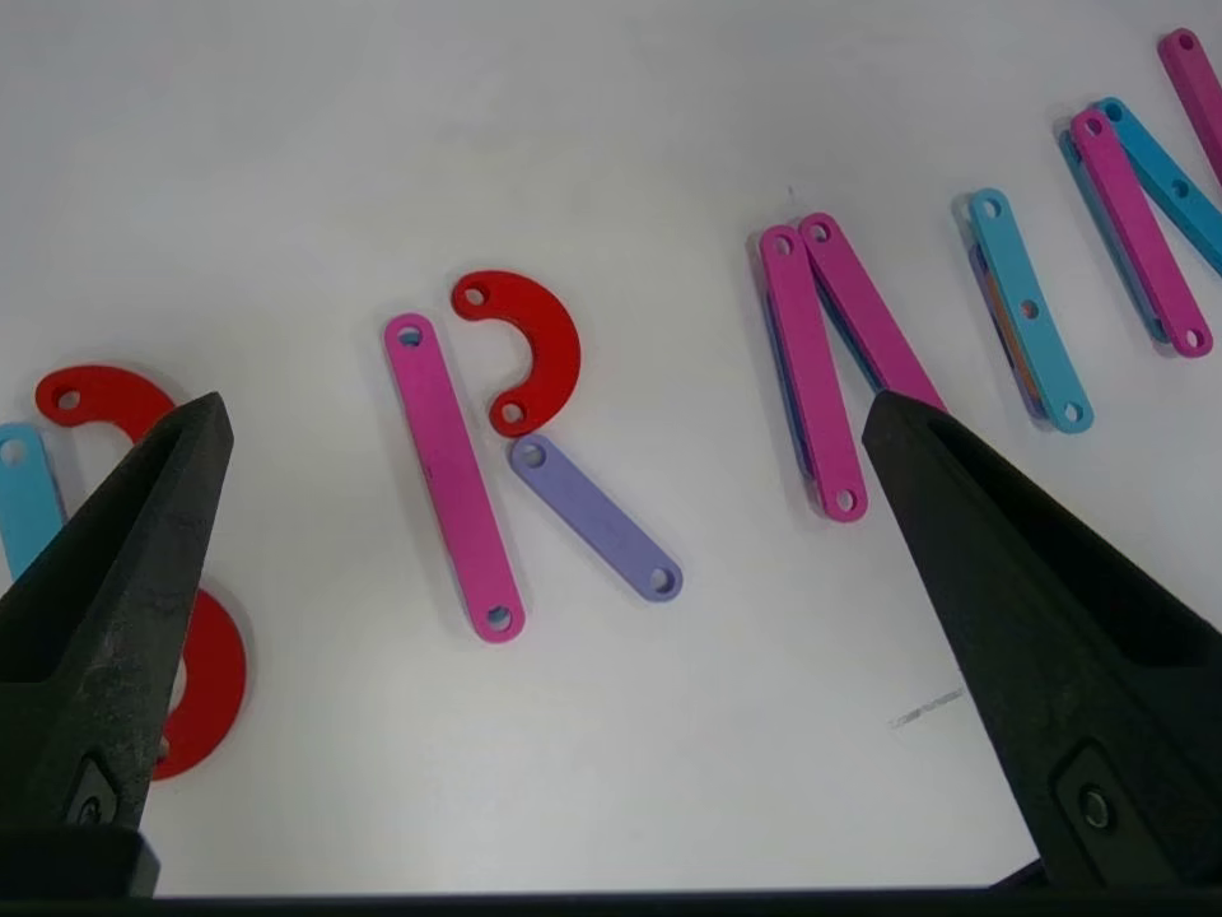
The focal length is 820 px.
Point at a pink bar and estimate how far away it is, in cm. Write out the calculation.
Pixel: (474, 543)
Endpoints: (401, 315), (505, 641)
Apparent span = √((505 − 401)² + (641 − 315)²) = 342 px
True span ≈ 13.2 cm
Distance from the camera = focal length × true span / apparent span = 820 × 13.2 / 342 = 31.6 cm
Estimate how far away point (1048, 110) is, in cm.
40.7
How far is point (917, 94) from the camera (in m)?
0.396
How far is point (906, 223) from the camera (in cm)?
38.1
